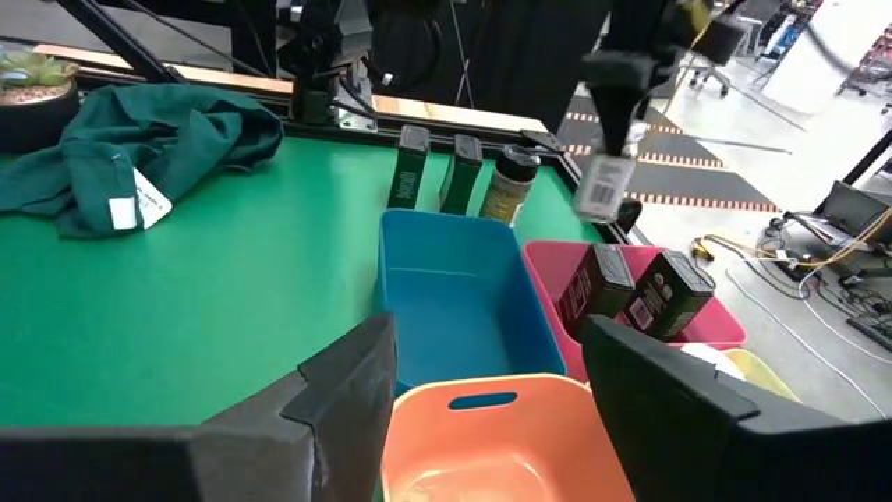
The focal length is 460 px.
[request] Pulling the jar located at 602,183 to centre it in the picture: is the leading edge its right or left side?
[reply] left
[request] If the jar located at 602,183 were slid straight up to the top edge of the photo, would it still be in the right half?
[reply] yes
